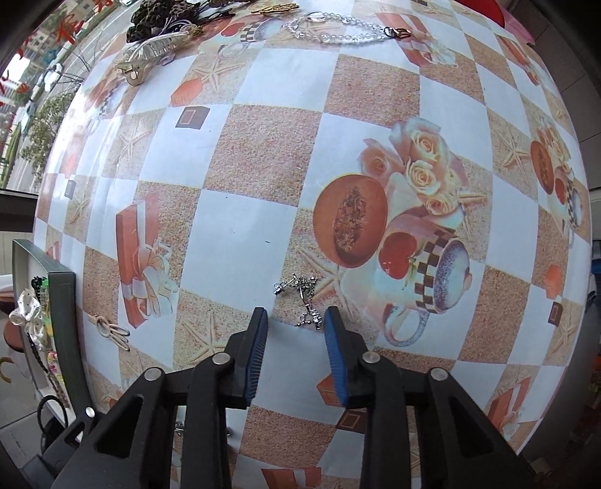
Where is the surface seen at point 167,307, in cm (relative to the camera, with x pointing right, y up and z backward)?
(-8.9, -3.5, -14.2)

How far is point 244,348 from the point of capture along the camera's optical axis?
0.083 m

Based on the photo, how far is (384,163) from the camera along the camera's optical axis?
4.86 inches

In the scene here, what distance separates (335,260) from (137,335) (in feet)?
0.534

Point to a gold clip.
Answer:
(276, 7)

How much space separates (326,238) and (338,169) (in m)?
0.042

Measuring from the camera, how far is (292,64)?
130 millimetres

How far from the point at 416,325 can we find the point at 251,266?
10.6cm

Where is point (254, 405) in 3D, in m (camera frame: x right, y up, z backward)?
(-0.028, -0.103, -0.135)

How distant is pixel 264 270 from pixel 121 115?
218 mm

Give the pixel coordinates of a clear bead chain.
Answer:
[346,28]

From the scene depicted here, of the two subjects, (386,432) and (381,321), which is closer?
(386,432)

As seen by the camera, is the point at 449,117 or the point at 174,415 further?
the point at 449,117

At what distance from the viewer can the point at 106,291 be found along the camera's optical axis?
0.151 metres

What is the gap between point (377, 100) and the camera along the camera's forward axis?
0.403 ft

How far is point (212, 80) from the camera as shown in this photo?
0.137 m

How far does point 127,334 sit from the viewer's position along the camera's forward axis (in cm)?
14.8

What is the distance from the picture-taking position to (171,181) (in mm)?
141
